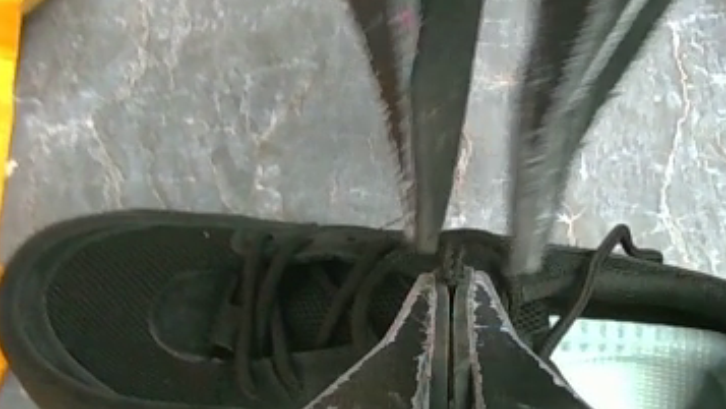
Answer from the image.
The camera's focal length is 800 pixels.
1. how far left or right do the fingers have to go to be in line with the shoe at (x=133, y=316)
9.9 cm to the left
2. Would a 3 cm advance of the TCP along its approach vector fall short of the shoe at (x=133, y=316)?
yes
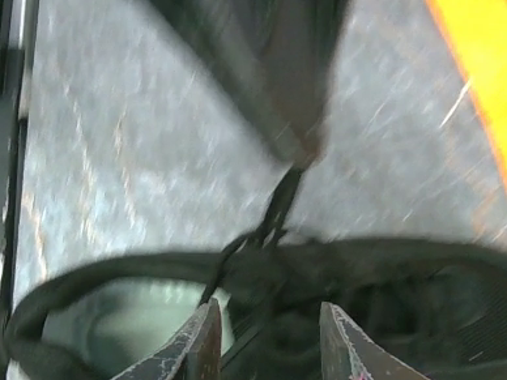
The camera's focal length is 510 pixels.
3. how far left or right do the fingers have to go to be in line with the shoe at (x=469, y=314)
9.1 cm to the right
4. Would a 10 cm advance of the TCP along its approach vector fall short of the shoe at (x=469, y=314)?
no
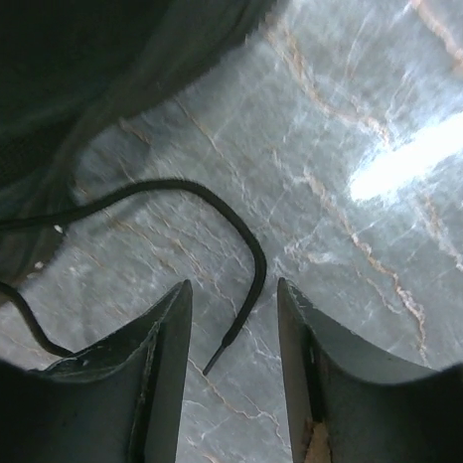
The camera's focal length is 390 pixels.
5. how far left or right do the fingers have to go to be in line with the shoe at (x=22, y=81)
3.9 cm to the left
